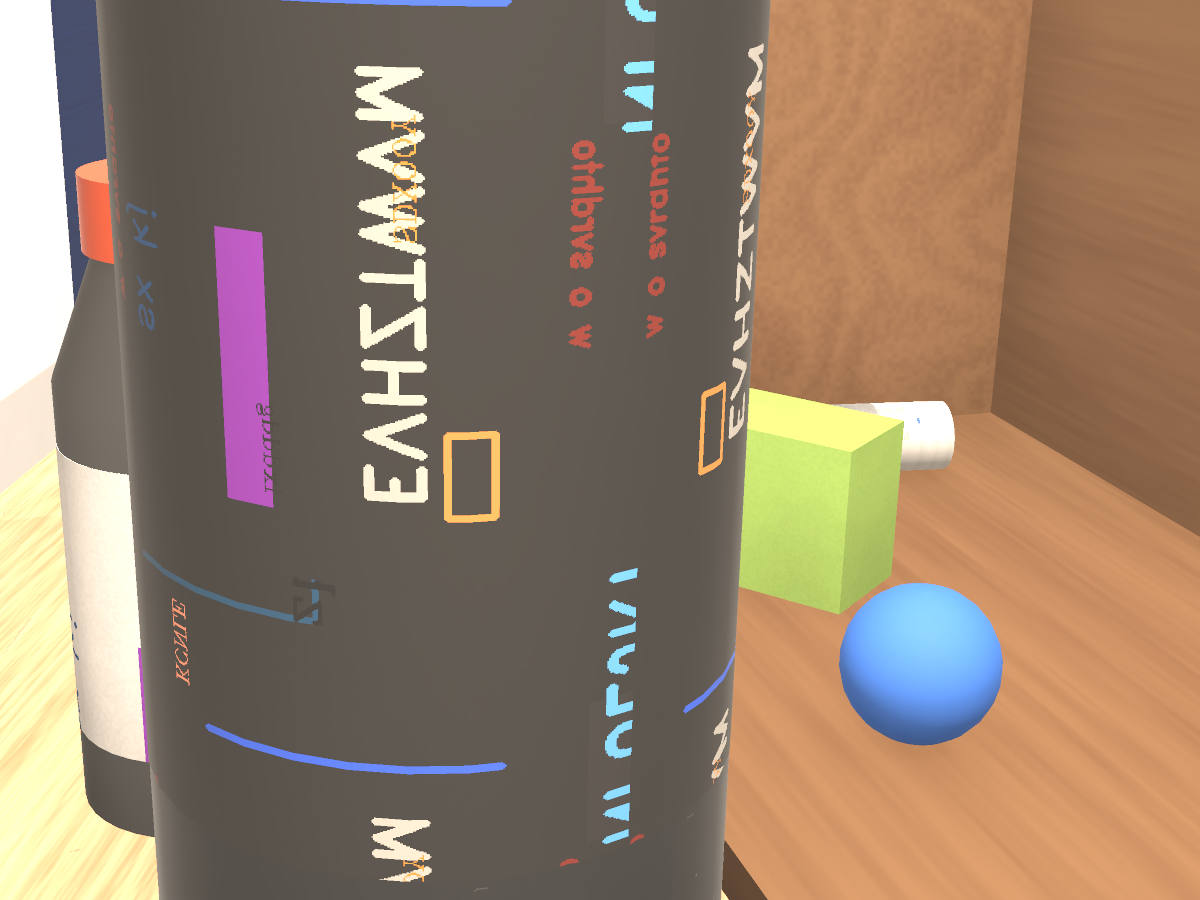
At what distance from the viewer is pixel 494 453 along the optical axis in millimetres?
209

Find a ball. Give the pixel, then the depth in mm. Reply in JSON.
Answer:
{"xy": [920, 664], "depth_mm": 311}

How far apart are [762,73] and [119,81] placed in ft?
0.264

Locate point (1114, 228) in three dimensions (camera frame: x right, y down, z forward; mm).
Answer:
(133, -57, 453)

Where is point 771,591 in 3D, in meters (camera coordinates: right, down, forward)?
(0.038, 0.031, 0.390)

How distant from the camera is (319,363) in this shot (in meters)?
0.205

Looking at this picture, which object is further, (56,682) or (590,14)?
(56,682)

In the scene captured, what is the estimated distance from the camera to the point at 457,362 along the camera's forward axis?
20.4 centimetres

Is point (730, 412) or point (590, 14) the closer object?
point (590, 14)

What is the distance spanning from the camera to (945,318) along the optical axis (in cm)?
50.4

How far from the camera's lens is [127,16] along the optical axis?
0.207 meters

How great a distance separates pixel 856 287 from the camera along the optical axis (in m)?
0.492

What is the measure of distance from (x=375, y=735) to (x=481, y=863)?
0.023 meters

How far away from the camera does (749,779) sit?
314 mm

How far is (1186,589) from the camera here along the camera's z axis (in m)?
0.399

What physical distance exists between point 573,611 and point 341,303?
0.049 metres

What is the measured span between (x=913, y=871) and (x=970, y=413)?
9.88 inches

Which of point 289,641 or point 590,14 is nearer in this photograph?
point 590,14
